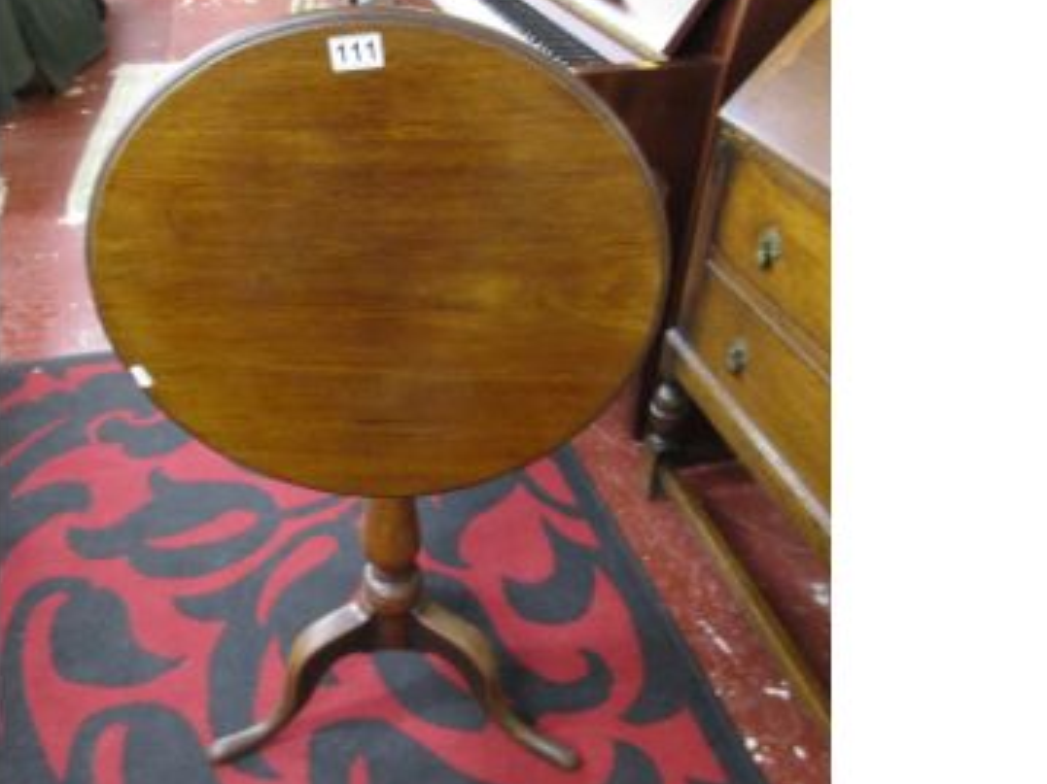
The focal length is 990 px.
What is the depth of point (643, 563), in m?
1.601
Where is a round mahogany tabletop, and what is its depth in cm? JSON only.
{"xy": [380, 255], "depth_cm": 88.8}
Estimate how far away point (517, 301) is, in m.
0.915
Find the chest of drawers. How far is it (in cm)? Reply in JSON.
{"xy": [771, 281], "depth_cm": 125.8}
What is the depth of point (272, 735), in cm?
132.3
